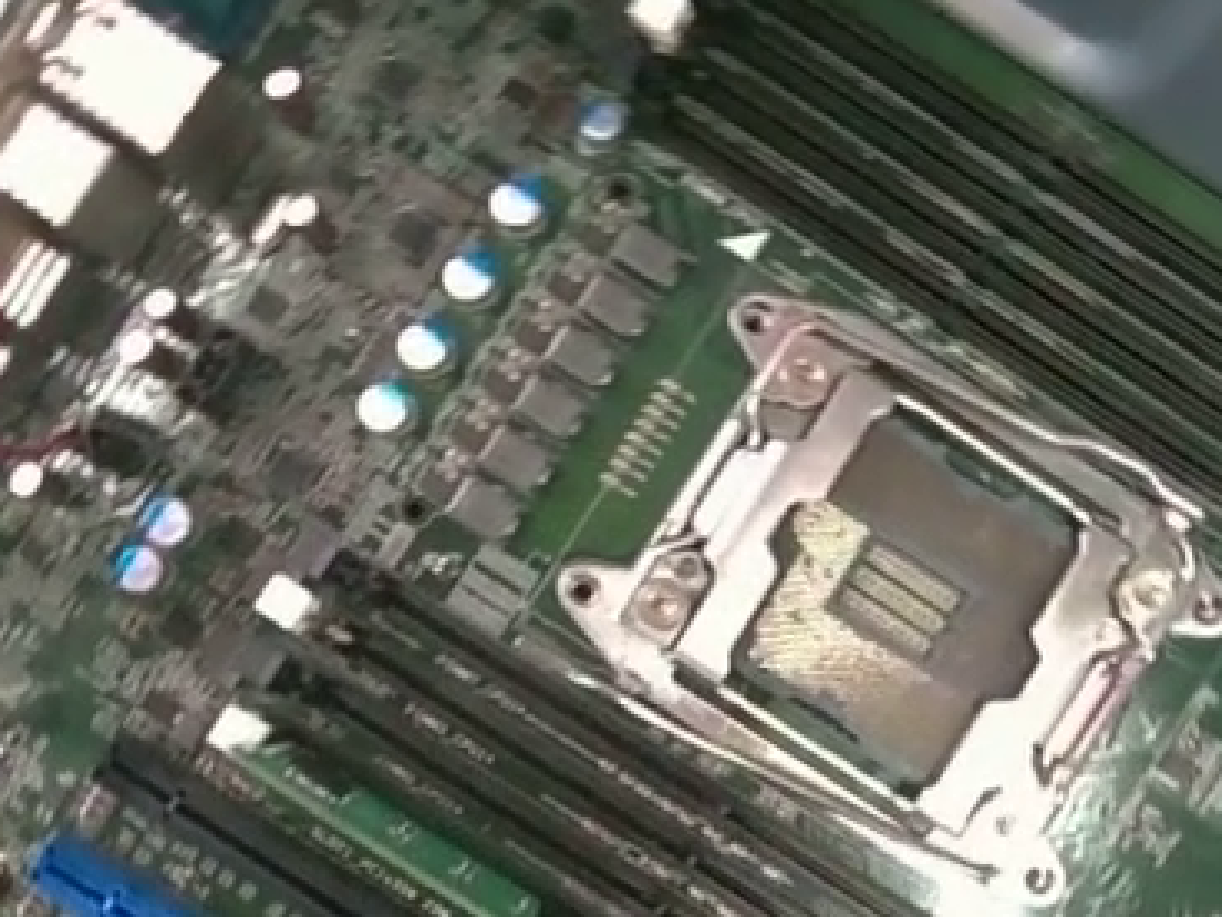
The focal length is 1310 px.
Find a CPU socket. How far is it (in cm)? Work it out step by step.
Location: (904, 596)
Edges: (792, 792), (999, 402)
Span in the image = sqrt((999 - 792)^2 + (792 - 402)^2) = 442 px
Actual span ≈ 7.8 cm
Distance = focal length * actual span / span in the image = 1310 * 7.8 / 442 = 23.1 cm
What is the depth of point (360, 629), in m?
0.23
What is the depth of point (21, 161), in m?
0.20
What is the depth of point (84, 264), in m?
0.22
